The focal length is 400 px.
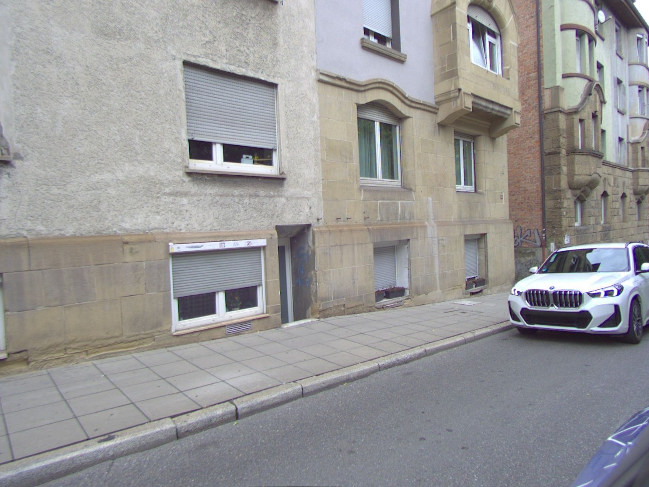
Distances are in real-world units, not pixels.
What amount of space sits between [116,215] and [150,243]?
0.59 metres

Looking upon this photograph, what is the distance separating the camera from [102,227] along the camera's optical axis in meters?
5.33

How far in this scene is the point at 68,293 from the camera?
4964 mm

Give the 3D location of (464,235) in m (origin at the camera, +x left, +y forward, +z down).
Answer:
(-3.99, 11.87, -0.23)

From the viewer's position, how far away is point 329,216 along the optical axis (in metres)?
8.33

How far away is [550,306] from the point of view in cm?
698

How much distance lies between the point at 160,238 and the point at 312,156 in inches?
137

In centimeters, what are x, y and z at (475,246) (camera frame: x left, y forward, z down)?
(-475, 1306, 10)

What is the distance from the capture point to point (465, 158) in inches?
523

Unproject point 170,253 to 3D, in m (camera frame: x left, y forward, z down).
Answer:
(2.36, 6.00, 0.14)

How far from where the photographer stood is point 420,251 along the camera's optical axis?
1037cm

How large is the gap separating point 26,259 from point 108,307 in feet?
3.72

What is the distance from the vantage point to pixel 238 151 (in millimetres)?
10107

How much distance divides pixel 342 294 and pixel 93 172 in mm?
5097

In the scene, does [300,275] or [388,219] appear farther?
[388,219]

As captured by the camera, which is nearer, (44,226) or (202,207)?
(44,226)

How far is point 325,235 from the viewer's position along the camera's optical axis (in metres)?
8.13

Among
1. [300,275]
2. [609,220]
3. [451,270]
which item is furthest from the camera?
[609,220]

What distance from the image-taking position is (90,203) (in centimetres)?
523

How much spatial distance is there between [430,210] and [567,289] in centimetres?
443

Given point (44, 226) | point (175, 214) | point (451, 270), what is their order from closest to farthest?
point (44, 226)
point (175, 214)
point (451, 270)

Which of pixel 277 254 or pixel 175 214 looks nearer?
pixel 175 214

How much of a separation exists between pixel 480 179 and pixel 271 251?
345 inches
